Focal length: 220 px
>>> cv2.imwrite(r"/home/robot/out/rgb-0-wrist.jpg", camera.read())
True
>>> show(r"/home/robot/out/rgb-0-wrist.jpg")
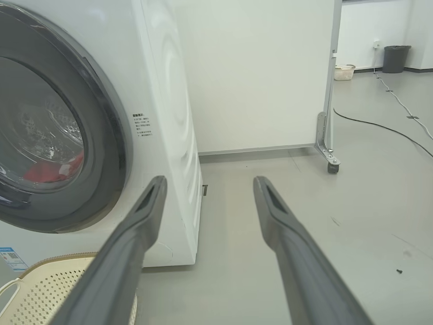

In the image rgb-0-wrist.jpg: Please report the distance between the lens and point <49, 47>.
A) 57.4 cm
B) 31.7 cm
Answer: B)
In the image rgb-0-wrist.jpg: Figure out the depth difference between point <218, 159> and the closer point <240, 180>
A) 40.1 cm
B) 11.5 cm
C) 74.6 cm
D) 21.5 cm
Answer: D)
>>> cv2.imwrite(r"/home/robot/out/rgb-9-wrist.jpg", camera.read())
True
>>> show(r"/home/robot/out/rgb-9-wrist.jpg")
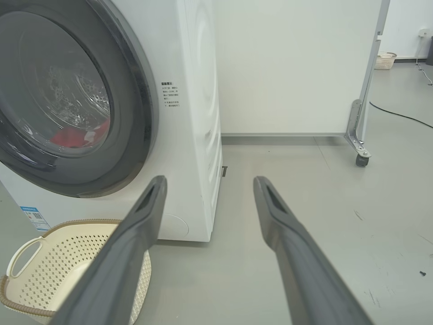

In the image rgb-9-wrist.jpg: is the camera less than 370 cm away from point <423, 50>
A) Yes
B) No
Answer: A)
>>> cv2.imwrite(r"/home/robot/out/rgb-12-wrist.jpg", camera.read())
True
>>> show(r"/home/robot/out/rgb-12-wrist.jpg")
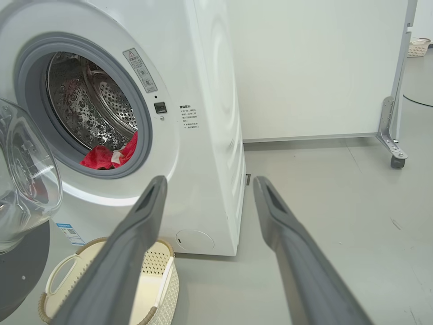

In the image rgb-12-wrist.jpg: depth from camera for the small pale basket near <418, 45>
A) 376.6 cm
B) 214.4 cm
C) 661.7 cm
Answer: B)
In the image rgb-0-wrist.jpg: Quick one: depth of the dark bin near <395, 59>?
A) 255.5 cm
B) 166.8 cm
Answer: A)
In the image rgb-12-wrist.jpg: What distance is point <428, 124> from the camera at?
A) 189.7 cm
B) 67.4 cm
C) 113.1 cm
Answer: C)
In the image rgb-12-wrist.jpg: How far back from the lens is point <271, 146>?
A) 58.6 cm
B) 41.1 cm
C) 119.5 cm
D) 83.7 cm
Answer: C)
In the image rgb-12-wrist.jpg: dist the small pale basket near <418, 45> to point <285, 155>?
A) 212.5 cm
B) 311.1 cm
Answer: A)
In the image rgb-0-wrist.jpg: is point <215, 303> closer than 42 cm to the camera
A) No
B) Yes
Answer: A)
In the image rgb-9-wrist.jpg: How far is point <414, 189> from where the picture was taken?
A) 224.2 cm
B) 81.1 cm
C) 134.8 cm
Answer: B)
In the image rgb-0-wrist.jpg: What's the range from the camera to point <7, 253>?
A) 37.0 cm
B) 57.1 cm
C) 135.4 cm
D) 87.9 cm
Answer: B)
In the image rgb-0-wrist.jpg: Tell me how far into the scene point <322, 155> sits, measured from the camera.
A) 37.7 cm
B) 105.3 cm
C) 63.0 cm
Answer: B)
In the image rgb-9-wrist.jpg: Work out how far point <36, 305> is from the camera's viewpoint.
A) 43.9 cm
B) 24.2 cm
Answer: A)
